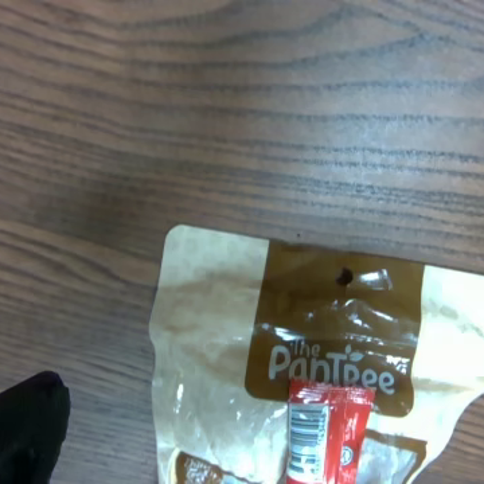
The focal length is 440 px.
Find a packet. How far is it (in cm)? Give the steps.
Position in the image: (274, 311)
Edge pixels: (154, 351), (471, 400)
Span in the image = √((471 - 154)² + (400 - 351)²) = 321 px
Real span ≈ 14.1 cm
Distance = focal length · real span / span in the image = 440 · 14.1 / 321 = 19.3 cm
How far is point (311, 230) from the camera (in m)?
0.19
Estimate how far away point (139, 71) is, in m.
0.17
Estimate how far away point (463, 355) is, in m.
0.19
